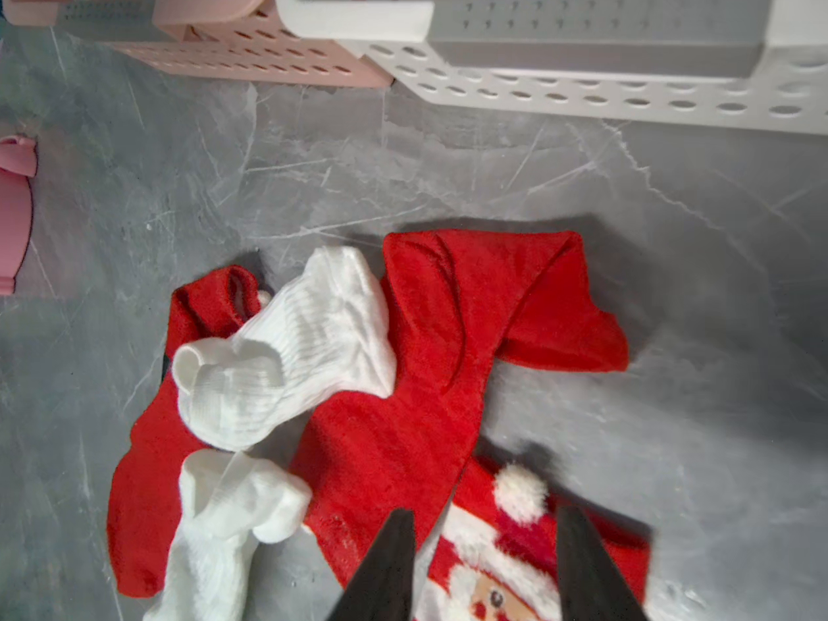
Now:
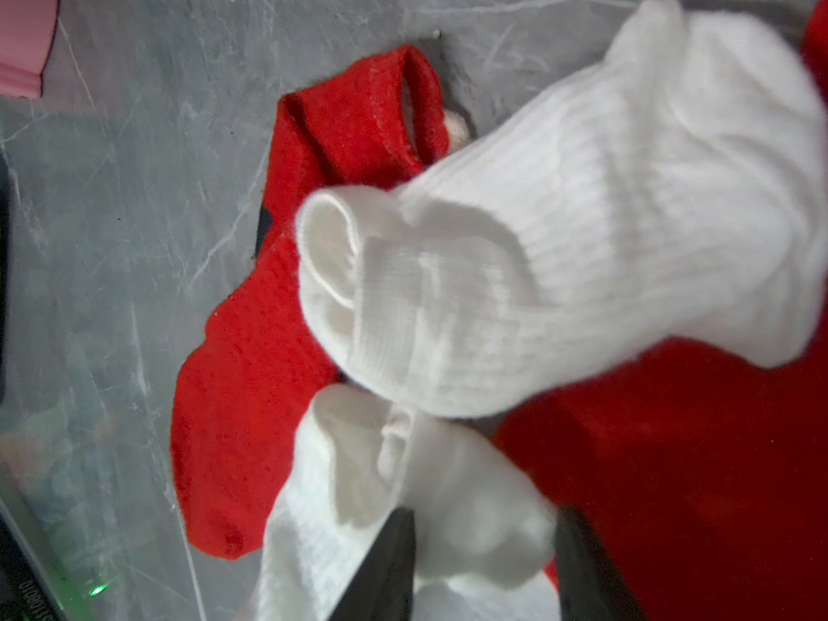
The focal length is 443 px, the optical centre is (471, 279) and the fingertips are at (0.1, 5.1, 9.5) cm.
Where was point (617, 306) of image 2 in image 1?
[300, 380]
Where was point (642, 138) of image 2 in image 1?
[319, 305]
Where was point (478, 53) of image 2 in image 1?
[275, 258]
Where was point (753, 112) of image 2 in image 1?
[353, 291]
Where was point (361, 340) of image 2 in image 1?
[193, 414]
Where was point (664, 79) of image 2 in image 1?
[331, 277]
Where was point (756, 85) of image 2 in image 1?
[358, 279]
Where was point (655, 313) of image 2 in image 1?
[314, 380]
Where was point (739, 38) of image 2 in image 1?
[354, 258]
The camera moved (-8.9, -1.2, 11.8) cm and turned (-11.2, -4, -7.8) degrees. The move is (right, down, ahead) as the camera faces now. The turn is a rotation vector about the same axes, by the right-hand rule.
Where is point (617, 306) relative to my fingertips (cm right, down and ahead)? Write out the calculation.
In image 1: (300, 380)
Lens distortion: small
With the camera's turn undone = (300, 380) rotated by (11.2, 4, 7.8) degrees = (332, 270)
Disparity in x = 332 - 617 = -285 px
Pixels from centre = 332 - 471 = -139 px
Depth = (focal length * move right - pixels from centre * move ahead) / disparity = (443 * (-8.9) - (-139) * 11.8) / (-285) = (-3942.7 - (-1640.2)) / (-285) = -2302.5 / (-285) = 8.1 cm
Right of the camera = (x - centre x) * depth / focal length = (617 - 471) * 8.1 / 443 = 2.7 cm
Down from the camera = (y - centre y) * depth / focal length = (306 - 279) * 8.1 / 443 = 0.5 cm
Offset = (right, down, depth) - fingertips = (2.7, 0.5, 8.1) - (0.1, 5.1, 9.5) = (2.6, -4.6, -1.4) cm
Is that point where the fingertips would close? no
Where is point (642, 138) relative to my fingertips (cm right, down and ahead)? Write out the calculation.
In image 1: (319, 305)
Lens distortion: small
With the camera's turn undone = (319, 305) rotated by (11.2, 4, 7.8) degrees = (355, 200)
Disparity in x = 355 - 642 = -287 px
Pixels from centre = 355 - 471 = -116 px
Depth = (focal length * move right - pixels from centre * move ahead) / disparity = (443 * (-8.9) - (-116) * 11.8) / (-287) = (-3942.7 - (-1368.8)) / (-287) = -2573.9 / (-287) = 9.0 cm
Right of the camera: about 3.4 cm
Down from the camera: about -2.6 cm
Offset = (right, down, depth) - fingertips = (3.4, -2.6, 9.0) - (0.1, 5.1, 9.5) = (3.3, -7.7, -0.5) cm
Is that point where the fingertips would close? no
